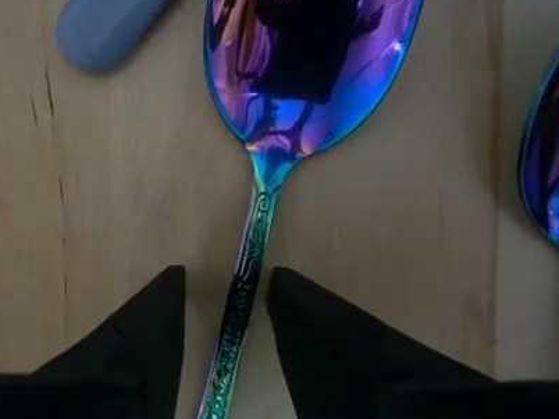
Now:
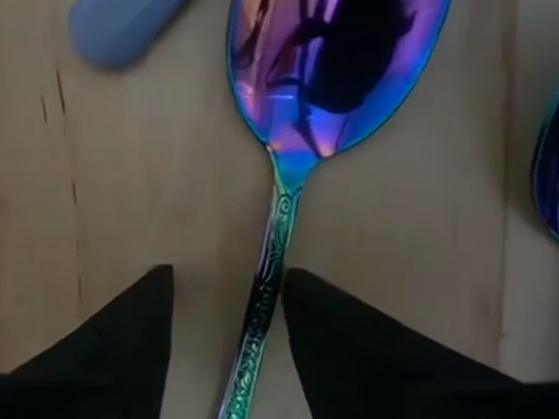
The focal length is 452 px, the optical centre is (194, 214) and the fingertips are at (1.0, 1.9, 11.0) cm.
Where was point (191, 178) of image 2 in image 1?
[172, 178]
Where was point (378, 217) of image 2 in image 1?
[362, 218]
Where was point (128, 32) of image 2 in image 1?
[112, 37]
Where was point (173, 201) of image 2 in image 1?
[155, 200]
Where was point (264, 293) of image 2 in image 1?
[242, 291]
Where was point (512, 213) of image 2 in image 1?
[503, 216]
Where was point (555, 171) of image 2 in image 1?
[540, 168]
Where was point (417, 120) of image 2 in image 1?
[401, 120]
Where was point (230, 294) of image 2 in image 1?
[210, 292]
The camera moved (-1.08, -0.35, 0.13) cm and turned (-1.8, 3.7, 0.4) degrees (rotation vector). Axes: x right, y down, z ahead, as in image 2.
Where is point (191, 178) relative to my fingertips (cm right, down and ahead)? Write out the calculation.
Match in image 1: (172, 178)
Lens distortion: small
With the camera's turn undone = (172, 178) rotated by (1.8, -3.7, -0.4) degrees = (142, 164)
Disparity in x = 142 - 191 = -49 px
Pixels from centre = 142 - 194 = -52 px
Depth = (focal length * move right - pixels from centre * move ahead) / disparity = (452 * (-1.08) - (-52) * 0.13) / (-49) = (-488.16 - (-6.76)) / (-49) = -481.4 / (-49) = 9.8 cm
Right of the camera = (x - centre x) * depth / focal length = (191 - 194) * 9.8 / 452 = -0.1 cm
Down from the camera = (y - centre y) * depth / focal length = (178 - 214) * 9.8 / 452 = -0.8 cm
From the fingertips = (right, down, depth) - fingertips = (-0.1, -0.8, 9.8) - (1.0, 1.9, 11.0) = (-1.1, -2.7, -1.2) cm
Between the fingers? no
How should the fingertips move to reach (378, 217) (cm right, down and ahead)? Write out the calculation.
Match in image 1: (362, 218)
Lens distortion: small
With the camera's turn undone = (362, 218) rotated by (1.8, -3.7, -0.4) degrees = (330, 203)
Disparity in x = 330 - 378 = -48 px
Pixels from centre = 330 - 194 = 136 px
Depth = (focal length * move right - pixels from centre * move ahead) / disparity = (452 * (-1.08) - 136 * 0.13) / (-48) = (-488.16 - 17.68) / (-48) = -505.84 / (-48) = 10.5 cm
Right of the camera = (x - centre x) * depth / focal length = (378 - 194) * 10.5 / 452 = 4.3 cm
Down from the camera = (y - centre y) * depth / focal length = (217 - 214) * 10.5 / 452 = 0.1 cm
From the fingertips = (right, down, depth) - fingertips = (4.3, 0.1, 10.5) - (1.0, 1.9, 11.0) = (3.3, -1.8, -0.5) cm
Between the fingers? no
